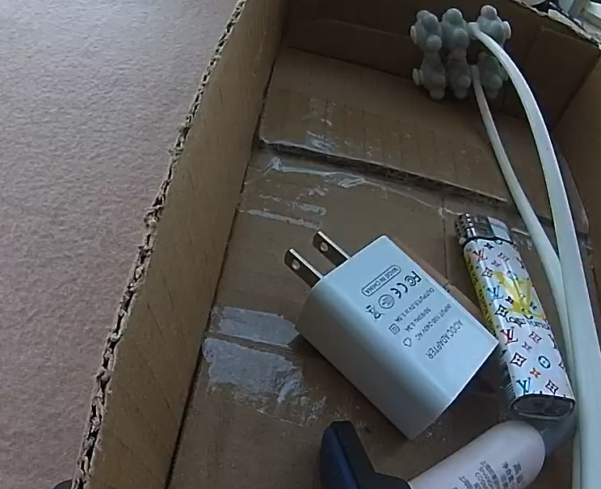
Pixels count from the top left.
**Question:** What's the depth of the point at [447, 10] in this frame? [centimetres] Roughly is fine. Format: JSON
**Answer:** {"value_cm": 21}

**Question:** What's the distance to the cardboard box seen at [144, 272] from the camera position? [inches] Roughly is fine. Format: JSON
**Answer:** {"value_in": 3}

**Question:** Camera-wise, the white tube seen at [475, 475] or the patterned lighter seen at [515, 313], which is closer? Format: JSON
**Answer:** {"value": "white tube"}

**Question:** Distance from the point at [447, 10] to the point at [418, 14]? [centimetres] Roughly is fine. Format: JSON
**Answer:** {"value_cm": 2}

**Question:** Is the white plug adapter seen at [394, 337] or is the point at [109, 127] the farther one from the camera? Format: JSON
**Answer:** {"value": "point at [109, 127]"}

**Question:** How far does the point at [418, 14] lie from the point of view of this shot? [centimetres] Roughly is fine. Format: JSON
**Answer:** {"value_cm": 20}

